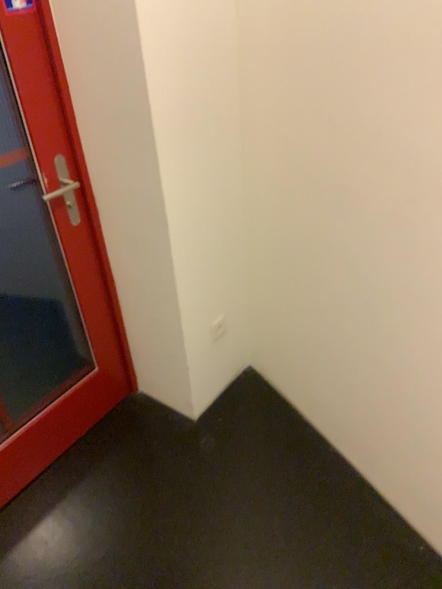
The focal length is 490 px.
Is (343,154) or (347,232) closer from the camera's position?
(343,154)

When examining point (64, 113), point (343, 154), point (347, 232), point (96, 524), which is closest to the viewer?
point (343, 154)

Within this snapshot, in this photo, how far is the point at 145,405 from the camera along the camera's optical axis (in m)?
2.06

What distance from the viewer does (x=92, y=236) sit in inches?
66.8

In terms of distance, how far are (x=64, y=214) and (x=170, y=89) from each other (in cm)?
54

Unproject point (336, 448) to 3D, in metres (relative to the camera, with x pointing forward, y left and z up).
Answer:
(1.83, -0.43, -0.59)

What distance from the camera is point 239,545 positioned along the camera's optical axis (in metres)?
1.56

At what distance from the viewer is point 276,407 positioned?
2021 millimetres

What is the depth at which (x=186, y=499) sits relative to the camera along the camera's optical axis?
171 cm

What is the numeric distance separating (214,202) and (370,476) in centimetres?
107

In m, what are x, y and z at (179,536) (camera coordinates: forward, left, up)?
(1.60, 0.13, -0.80)

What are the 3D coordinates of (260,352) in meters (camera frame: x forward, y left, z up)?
(2.12, -0.17, -0.27)

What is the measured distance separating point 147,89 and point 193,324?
0.82m

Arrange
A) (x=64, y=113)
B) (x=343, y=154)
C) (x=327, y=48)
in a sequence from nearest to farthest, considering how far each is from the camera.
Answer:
(x=327, y=48) → (x=343, y=154) → (x=64, y=113)

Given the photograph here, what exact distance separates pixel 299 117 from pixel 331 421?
1067 mm

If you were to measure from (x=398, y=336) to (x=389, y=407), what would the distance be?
27cm

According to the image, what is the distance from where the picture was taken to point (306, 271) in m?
1.60

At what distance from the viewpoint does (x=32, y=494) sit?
69.4 inches

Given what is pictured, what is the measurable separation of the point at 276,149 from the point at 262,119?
99mm

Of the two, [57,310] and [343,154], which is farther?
[57,310]

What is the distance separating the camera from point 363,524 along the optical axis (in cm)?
160

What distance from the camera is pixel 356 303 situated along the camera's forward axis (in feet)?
4.68
